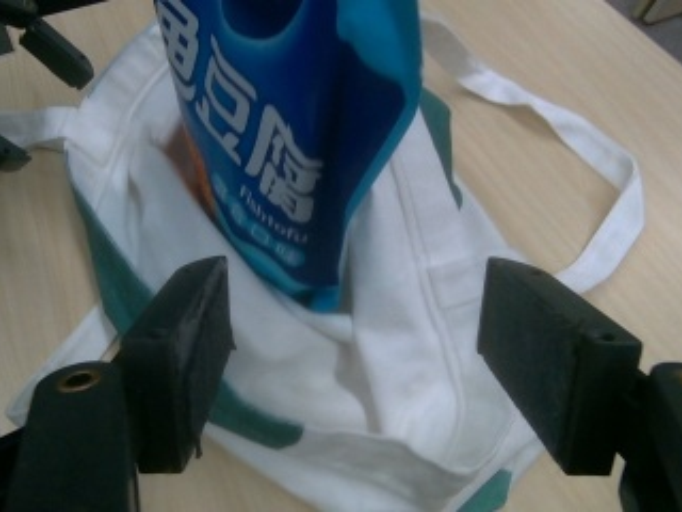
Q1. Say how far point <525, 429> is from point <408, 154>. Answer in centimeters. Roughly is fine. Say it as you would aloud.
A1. sixteen centimetres

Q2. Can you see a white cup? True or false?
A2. false

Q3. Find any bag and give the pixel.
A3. <395, 408>

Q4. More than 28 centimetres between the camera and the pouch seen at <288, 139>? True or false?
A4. false

